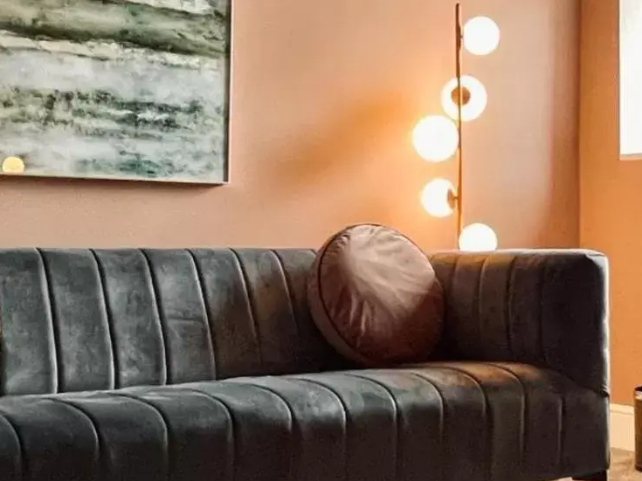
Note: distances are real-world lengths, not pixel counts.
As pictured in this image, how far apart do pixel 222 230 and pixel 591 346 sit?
121 centimetres

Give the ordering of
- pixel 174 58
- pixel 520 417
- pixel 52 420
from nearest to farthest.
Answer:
pixel 52 420
pixel 520 417
pixel 174 58

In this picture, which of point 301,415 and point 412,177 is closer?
point 301,415

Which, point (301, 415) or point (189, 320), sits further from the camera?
point (189, 320)

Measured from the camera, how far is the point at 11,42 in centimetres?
300

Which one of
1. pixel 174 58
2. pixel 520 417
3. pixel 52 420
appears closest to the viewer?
pixel 52 420

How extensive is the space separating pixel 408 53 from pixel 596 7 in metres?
0.91

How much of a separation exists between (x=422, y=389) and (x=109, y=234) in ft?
3.69

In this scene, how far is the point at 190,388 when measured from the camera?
92.8 inches

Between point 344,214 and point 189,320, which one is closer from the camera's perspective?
point 189,320

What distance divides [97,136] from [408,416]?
1.26 metres

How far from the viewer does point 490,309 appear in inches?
116

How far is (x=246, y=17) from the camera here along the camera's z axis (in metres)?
3.44

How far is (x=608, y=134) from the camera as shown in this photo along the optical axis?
4171 millimetres

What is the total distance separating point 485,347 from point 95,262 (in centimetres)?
103

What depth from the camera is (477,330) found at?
9.73 feet

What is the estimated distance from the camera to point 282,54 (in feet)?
11.5

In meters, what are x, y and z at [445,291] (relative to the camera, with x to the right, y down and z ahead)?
(0.35, 0.14, 3.09)

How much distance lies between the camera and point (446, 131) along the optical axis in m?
3.63

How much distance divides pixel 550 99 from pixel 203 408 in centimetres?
244

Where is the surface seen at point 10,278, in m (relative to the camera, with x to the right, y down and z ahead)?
(-0.72, 0.09, 2.66)

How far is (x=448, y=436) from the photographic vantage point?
8.34ft

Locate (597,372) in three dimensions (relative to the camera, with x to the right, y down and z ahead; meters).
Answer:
(0.72, 0.34, 2.81)
